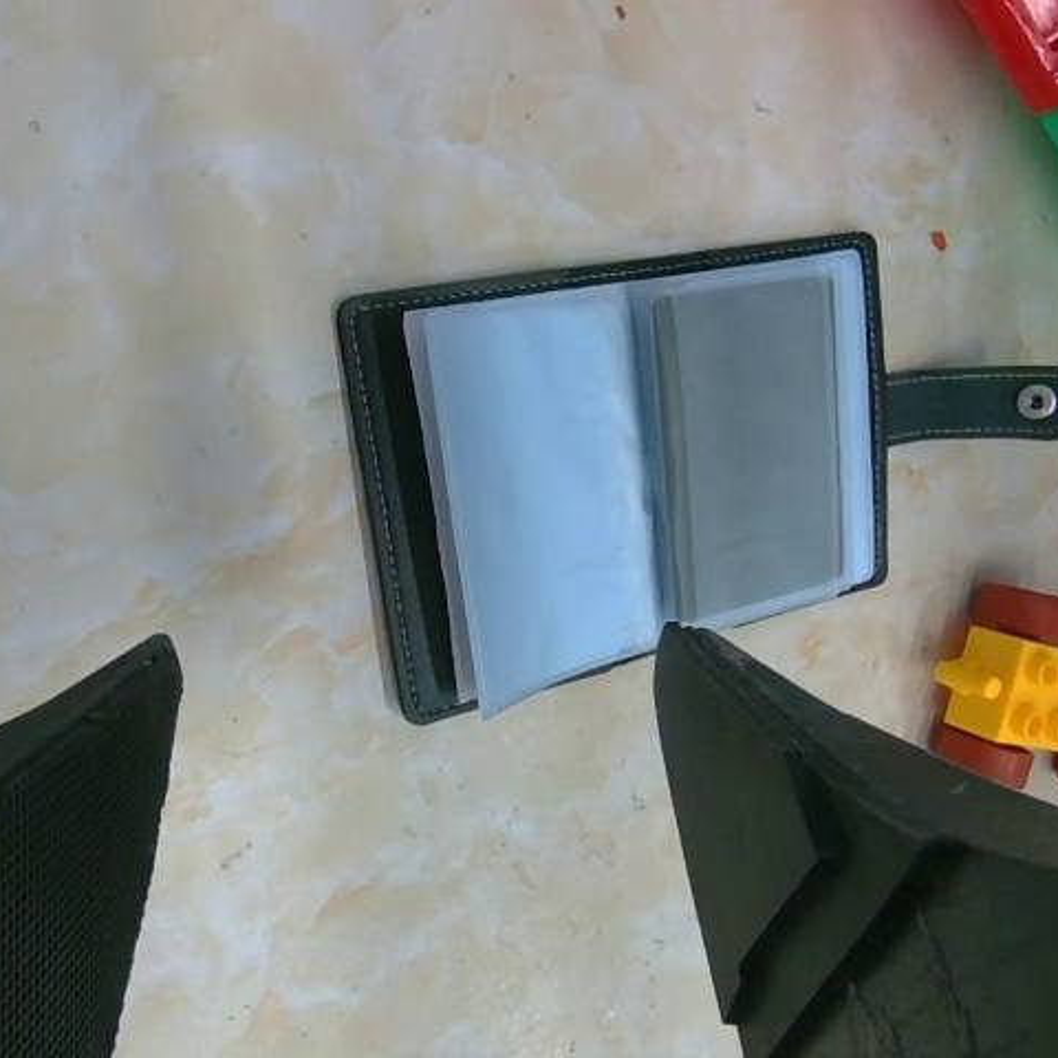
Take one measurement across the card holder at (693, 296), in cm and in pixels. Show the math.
Actual span ≈ 9.8 cm
Edge pixels: (691, 255), (751, 616)
Apparent span = √((751 − 691)² + (616 − 255)²) = 366 px
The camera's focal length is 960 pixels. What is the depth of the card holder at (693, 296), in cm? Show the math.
Depth = focal length × actual span / apparent span = 960 × 9.8 / 366 = 25.7 cm
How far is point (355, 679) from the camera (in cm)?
23.4
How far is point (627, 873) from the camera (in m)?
0.27
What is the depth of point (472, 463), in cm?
22.0
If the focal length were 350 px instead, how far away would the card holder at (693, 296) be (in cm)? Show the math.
Depth = focal length × actual span / apparent span = 350 × 9.8 / 366 = 9.4 cm
